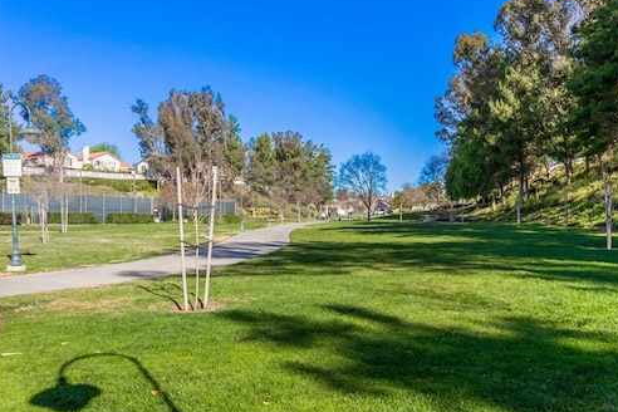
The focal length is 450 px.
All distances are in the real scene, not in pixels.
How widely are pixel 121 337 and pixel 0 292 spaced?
4.94m

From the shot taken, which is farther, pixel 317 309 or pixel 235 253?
pixel 235 253

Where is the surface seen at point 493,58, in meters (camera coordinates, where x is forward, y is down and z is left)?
(44.73, -14.35, -17.98)

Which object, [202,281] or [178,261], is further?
[178,261]

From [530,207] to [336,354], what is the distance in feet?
130

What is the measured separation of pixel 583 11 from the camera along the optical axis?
1417 inches

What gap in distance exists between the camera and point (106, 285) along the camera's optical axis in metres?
9.41

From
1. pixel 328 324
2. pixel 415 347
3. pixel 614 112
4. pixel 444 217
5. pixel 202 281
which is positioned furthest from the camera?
pixel 444 217

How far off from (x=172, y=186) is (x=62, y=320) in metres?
32.4

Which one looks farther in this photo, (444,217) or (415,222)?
(444,217)

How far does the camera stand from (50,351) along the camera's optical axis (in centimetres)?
479

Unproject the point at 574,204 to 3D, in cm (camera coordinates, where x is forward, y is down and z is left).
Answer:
(2978, -10, -1759)

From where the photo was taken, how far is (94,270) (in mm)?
11821

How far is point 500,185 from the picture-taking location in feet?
143

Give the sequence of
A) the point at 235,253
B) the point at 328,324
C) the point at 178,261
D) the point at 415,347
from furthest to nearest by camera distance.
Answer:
the point at 235,253, the point at 178,261, the point at 328,324, the point at 415,347

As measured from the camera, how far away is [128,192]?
223 ft

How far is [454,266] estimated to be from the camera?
10683 mm

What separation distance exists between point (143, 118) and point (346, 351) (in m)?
66.8

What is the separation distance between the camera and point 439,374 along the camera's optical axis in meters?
3.75

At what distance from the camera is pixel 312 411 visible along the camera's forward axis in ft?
10.2

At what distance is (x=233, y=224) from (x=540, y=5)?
3457 cm

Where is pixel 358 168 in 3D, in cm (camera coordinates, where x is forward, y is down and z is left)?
(6410, -516, -703)

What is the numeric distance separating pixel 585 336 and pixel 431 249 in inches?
431
